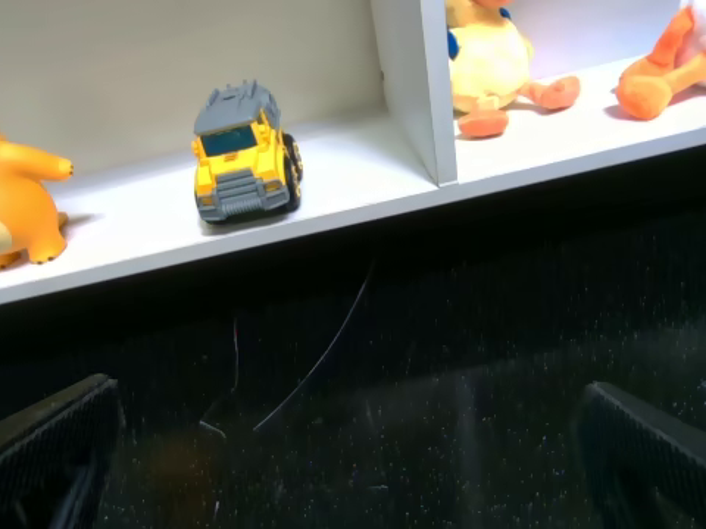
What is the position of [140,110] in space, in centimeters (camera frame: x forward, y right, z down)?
(43.3, -20.0, -14.5)

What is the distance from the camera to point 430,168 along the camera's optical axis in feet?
1.02

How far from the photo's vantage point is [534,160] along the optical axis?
30.0 cm

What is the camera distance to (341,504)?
0.24m

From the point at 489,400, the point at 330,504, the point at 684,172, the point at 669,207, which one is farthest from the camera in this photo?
the point at 684,172

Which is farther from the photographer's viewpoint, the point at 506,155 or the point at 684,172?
the point at 684,172

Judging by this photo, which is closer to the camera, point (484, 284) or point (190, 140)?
point (484, 284)

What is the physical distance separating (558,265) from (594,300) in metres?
0.05

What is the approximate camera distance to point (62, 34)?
38.8 cm

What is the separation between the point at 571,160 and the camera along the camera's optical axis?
0.972ft

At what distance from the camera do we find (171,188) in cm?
38.2

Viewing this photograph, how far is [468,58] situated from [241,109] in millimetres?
167

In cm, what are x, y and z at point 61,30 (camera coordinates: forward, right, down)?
(38.7, -24.9, -20.0)

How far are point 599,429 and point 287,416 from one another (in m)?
0.22

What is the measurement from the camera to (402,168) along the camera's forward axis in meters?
0.33

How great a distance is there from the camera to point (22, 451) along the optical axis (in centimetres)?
6.9

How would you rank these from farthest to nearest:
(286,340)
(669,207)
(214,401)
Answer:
(669,207) > (286,340) > (214,401)

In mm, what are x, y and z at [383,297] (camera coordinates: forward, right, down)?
(371, 23, 25)

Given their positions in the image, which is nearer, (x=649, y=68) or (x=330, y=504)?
(x=330, y=504)

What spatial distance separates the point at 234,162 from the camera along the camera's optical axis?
280mm

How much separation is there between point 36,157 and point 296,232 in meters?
0.18

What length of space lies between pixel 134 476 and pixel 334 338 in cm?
15.3

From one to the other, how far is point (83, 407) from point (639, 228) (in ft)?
1.35
